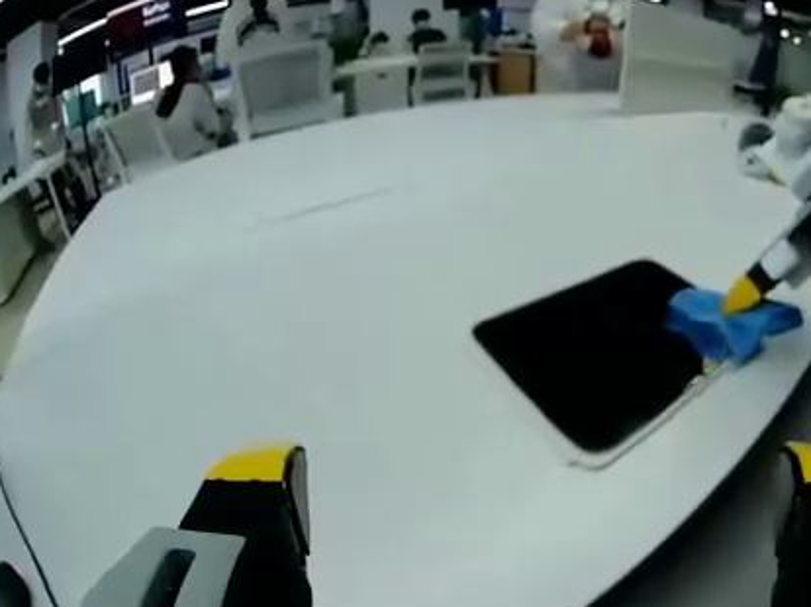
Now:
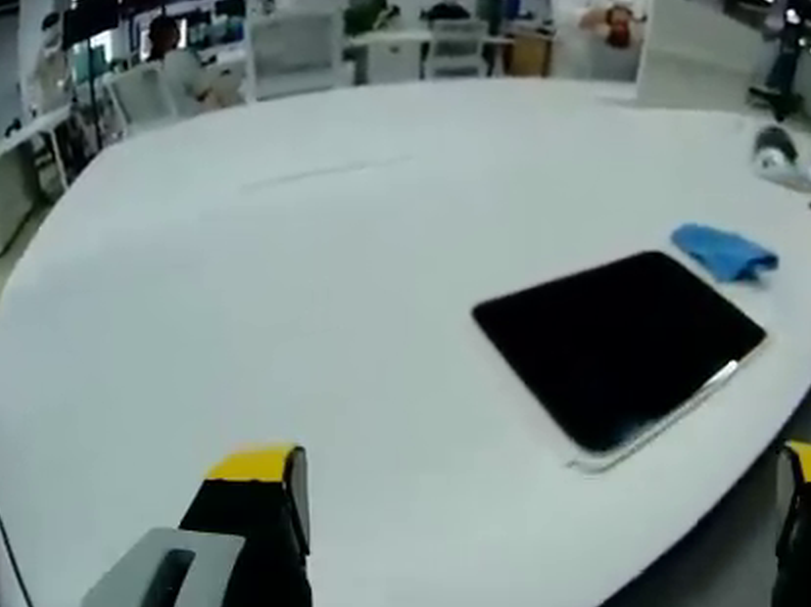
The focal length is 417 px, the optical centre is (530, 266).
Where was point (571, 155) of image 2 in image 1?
[558, 171]
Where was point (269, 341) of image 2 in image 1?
[283, 371]
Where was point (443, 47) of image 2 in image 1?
[429, 71]
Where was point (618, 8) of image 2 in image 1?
[595, 18]
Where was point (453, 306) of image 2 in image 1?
[451, 328]
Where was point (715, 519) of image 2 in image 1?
[712, 508]
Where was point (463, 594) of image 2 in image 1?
[477, 589]
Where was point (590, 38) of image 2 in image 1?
[572, 49]
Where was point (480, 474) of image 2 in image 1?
[487, 479]
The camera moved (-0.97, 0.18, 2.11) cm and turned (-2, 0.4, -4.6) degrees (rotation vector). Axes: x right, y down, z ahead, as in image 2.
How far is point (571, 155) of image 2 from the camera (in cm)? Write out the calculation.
Same point in image 1: (558, 171)
Lens distortion: small
Without the rotation = (558, 171) rotated by (2, -0.4, 4.6) degrees = (563, 158)
Shift in x = 563 − 571 = -8 px, too small to triangulate
Depth ≈ 68.7 cm
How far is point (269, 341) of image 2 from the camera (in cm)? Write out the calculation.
Same point in image 1: (283, 371)
Lens distortion: too large to triangulate
Depth ≈ 27.2 cm
